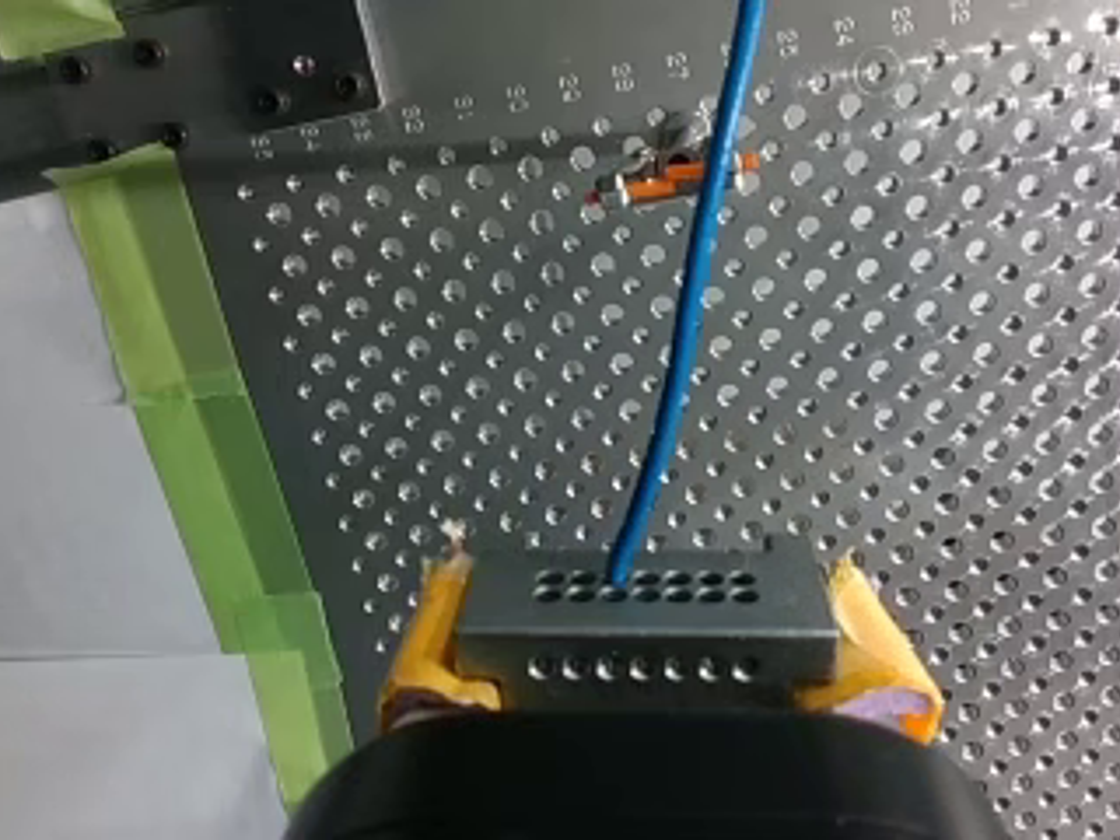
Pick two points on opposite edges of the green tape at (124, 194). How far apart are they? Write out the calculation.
Physical size ≈ 4.9 cm
Edge pixels: (166, 490), (269, 455)
Apparent size = √((269 - 166)² + (490 - 455)²) = 109 px
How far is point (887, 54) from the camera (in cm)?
37.6
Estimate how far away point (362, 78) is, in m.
0.39
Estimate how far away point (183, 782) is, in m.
0.51
